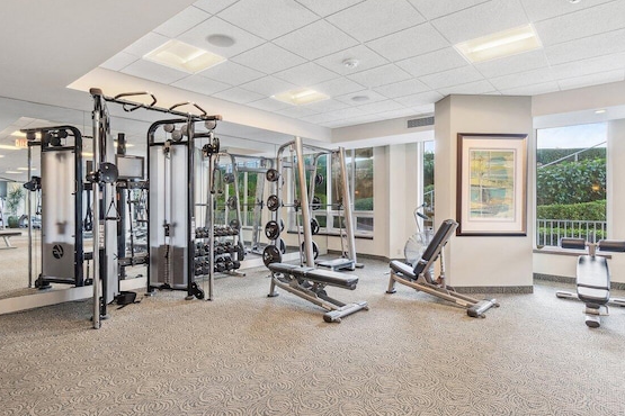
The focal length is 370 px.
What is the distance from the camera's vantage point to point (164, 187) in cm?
488

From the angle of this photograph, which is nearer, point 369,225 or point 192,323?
point 192,323

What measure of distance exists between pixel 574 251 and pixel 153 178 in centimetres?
583

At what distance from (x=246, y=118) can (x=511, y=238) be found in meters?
4.37

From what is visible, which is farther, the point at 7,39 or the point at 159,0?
the point at 7,39

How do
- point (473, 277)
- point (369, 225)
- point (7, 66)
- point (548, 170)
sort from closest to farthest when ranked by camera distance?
point (7, 66) < point (473, 277) < point (548, 170) < point (369, 225)

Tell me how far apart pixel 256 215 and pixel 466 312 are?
4075 mm

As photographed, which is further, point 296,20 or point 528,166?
point 528,166

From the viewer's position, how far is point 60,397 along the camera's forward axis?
2358 mm

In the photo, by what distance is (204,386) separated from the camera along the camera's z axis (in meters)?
2.57

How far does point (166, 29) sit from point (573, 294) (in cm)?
592

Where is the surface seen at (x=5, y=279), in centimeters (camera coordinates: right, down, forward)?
(-375, 87, 434)

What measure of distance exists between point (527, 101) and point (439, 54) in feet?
7.36

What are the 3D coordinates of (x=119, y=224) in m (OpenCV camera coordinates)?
(-2.65, 0.22, 4.95)

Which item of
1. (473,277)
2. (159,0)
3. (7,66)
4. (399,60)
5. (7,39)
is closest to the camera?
(159,0)

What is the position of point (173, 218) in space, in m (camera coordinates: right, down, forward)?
(-1.86, 0.14, 4.87)

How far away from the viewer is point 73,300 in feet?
15.1

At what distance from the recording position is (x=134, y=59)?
387 centimetres

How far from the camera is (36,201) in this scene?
446cm

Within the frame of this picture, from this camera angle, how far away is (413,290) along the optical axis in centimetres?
547

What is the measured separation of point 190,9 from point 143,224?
10.8 ft

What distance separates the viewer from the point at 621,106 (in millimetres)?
4831

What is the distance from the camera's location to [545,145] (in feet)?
21.2
